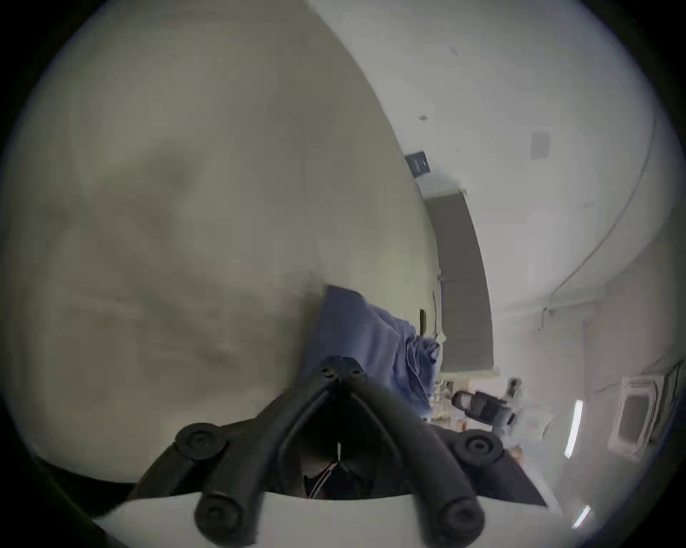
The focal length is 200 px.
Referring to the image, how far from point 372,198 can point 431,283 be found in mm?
538

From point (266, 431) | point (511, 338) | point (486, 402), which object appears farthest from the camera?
point (511, 338)

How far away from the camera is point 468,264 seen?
1.003 meters

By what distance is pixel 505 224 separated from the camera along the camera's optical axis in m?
1.470

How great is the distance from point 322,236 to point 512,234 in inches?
88.58

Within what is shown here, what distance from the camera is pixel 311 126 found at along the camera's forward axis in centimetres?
17.1

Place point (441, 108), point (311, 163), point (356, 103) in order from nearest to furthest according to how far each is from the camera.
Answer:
point (311, 163), point (356, 103), point (441, 108)

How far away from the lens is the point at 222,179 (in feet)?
0.290

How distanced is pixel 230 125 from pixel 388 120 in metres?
1.080

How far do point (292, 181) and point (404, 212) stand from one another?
1.397ft

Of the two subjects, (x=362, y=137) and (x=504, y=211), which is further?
(x=504, y=211)

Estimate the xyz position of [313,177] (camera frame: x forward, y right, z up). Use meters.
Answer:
(0.164, -0.027, 0.086)

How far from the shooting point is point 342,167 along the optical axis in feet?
0.715

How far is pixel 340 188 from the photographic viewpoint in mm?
206

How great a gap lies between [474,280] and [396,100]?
1.042 meters

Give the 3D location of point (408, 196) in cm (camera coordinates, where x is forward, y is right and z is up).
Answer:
(63.4, 22.0, 26.6)

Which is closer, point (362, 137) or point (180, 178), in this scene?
point (180, 178)

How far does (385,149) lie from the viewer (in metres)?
0.489

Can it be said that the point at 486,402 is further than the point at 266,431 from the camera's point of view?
Yes

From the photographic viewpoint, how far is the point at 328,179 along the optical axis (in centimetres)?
18.6

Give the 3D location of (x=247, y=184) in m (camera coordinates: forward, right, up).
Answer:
(0.104, -0.057, 0.054)

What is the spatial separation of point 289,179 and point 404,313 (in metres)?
0.311

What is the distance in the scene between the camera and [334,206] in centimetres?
19.0
